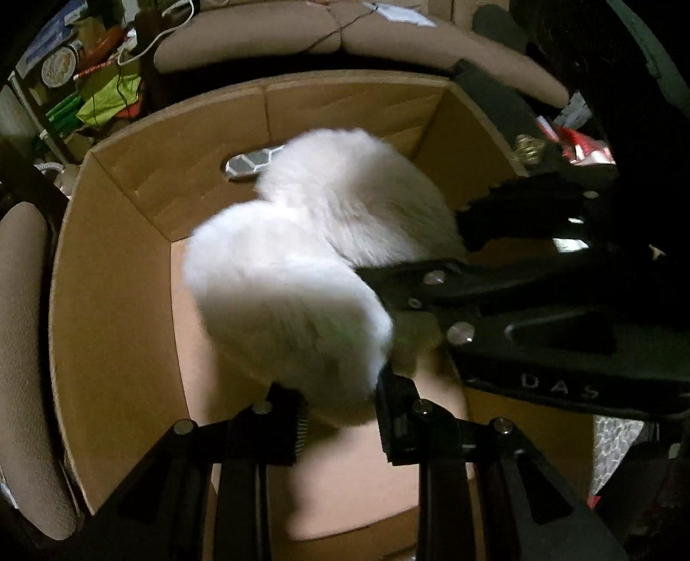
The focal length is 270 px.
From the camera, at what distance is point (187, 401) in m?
0.214

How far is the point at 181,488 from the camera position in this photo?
0.045 metres

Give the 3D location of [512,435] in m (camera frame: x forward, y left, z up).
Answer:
(0.061, -0.052, -0.045)

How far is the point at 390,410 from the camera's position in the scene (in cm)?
7.9

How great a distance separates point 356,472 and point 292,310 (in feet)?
0.702

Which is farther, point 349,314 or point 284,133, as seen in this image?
point 284,133

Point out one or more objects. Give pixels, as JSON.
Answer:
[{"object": "open cardboard box", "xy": [116, 281]}]

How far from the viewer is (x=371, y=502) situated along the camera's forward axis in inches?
8.23

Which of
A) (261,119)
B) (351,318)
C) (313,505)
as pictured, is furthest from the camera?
(313,505)

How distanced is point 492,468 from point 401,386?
4.5 cm

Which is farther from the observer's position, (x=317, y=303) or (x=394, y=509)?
(x=394, y=509)

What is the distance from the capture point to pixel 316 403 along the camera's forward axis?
0.312ft

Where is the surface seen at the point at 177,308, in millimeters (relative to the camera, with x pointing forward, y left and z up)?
(237, 172, -19)

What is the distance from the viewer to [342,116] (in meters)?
0.153

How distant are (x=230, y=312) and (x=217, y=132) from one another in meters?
0.119

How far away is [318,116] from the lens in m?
0.149

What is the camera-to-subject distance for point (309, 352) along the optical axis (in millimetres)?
95

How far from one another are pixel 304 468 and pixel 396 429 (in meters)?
0.198
